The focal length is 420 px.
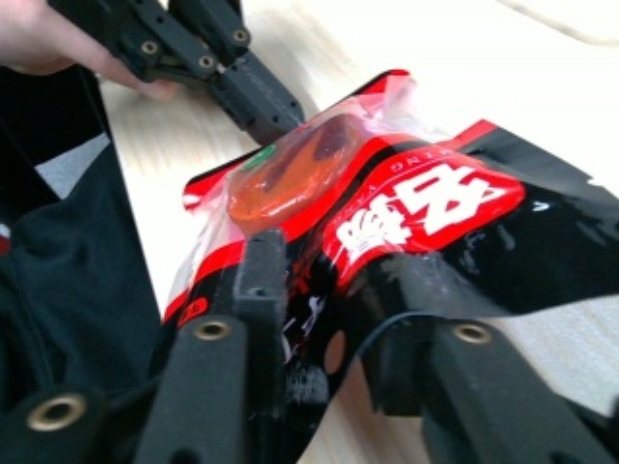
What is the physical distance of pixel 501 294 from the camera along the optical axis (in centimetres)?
8.5

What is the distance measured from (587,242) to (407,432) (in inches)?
2.87

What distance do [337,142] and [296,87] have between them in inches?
4.12

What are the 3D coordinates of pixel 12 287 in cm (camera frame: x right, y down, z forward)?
(-20.2, 3.7, 26.9)

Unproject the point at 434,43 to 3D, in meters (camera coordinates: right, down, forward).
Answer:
(0.057, -0.087, 0.197)

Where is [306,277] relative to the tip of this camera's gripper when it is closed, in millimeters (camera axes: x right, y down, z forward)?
(-1, 4, -17)

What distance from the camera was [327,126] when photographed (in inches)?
5.45

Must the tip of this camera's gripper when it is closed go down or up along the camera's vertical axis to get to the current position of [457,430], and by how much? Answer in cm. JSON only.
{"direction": "down", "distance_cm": 2.1}

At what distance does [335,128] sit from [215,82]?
0.075 m

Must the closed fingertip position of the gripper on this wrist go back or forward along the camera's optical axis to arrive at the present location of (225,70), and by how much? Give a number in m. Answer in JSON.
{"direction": "forward", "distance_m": 0.067}

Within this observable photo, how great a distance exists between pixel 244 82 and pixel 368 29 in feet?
0.266

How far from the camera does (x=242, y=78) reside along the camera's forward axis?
180mm

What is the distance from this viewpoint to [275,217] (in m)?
0.121

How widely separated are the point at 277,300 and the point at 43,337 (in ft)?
0.746

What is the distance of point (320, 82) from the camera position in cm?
21.3

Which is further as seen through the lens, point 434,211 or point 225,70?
point 225,70

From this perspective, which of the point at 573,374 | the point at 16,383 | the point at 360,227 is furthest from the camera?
the point at 16,383

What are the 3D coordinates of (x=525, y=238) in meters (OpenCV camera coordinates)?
(0.041, 0.001, 0.084)

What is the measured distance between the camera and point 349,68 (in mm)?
210

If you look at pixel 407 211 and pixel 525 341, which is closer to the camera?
pixel 407 211

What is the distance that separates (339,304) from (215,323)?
2.9 centimetres

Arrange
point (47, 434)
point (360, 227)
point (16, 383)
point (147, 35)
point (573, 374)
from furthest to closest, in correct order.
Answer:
point (16, 383) > point (147, 35) > point (573, 374) > point (360, 227) > point (47, 434)

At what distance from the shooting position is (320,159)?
126 millimetres

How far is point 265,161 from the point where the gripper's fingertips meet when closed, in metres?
0.056

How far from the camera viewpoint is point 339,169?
114mm

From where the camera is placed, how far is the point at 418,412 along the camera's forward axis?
76mm

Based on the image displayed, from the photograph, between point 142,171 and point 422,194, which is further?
point 142,171
